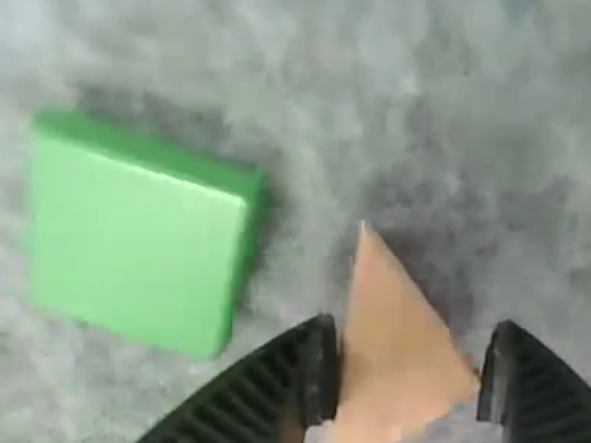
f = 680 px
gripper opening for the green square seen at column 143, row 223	3.6 cm
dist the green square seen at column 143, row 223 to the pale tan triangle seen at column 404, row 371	5.0 cm
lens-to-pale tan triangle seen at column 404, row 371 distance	11.8 cm
